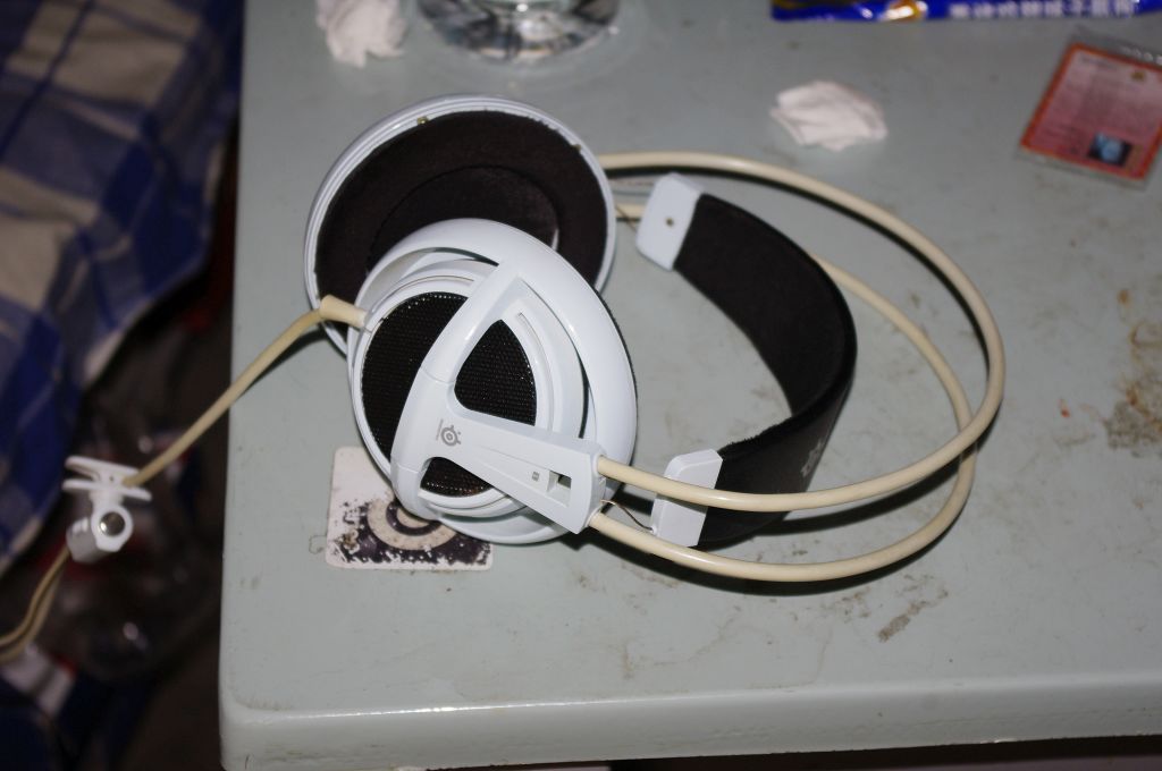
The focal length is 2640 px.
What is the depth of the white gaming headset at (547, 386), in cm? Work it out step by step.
Edge pixels: (303, 244), (995, 417)
Real size ≈ 21.4 cm
Apparent size = sqrt((995 - 303)^2 + (417 - 244)^2) = 713 px
Distance = focal length * real size / apparent size = 2640 * 21.4 / 713 = 79.2 cm
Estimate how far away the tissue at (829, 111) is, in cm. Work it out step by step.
Edge pixels: (771, 116), (883, 116)
Real size ≈ 3.9 cm
Apparent size = 883 - 771 = 112 px
Distance = focal length * real size / apparent size = 2640 * 3.9 / 112 = 91.9 cm
